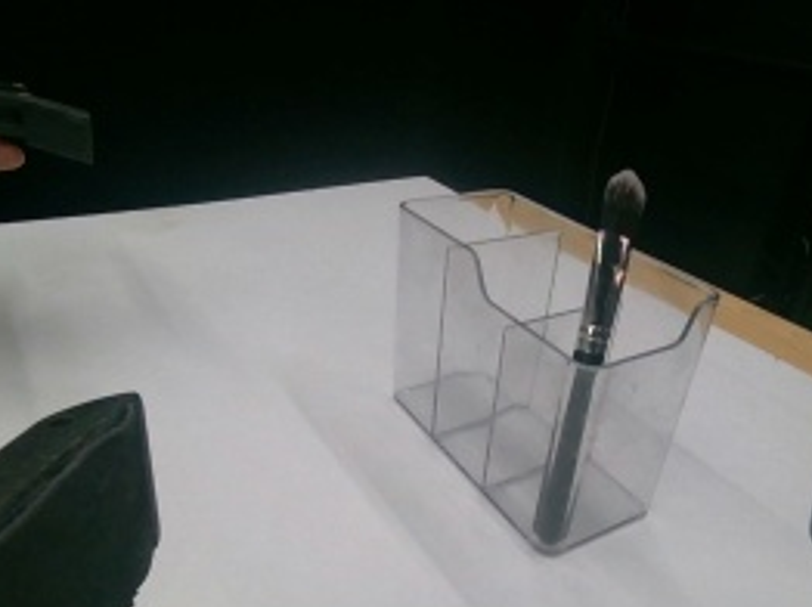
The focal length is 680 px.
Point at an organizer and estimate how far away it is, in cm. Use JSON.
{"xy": [519, 295], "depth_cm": 30.3}
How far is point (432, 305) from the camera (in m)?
0.288
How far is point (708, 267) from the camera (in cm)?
170.8
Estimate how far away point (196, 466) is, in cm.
29.4
